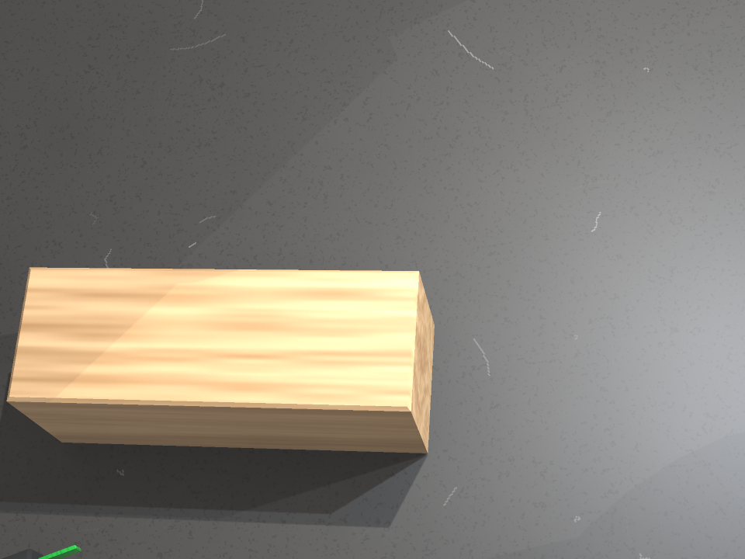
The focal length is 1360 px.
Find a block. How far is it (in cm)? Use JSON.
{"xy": [226, 358], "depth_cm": 50.9}
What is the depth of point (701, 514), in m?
0.526
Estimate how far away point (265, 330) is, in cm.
51.2
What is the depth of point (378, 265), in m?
0.584
